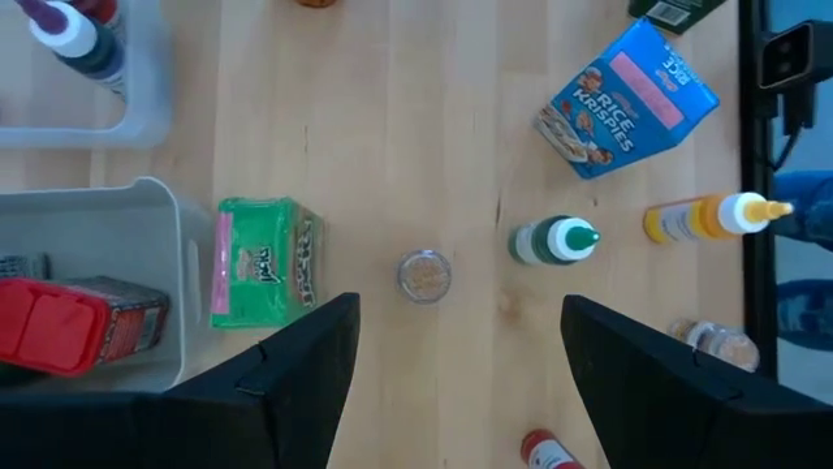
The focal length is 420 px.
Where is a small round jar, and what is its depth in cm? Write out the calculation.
Location: (423, 275)
Opposite edges: (424, 250), (424, 304)
Apparent span = 304 - 250 = 54 px
Real span: about 3.8 cm
Depth = focal length * real span / apparent span = 420 * 3.8 / 54 = 29.6 cm
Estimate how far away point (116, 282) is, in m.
0.319
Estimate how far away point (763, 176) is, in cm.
38.6
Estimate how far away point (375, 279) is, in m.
0.351
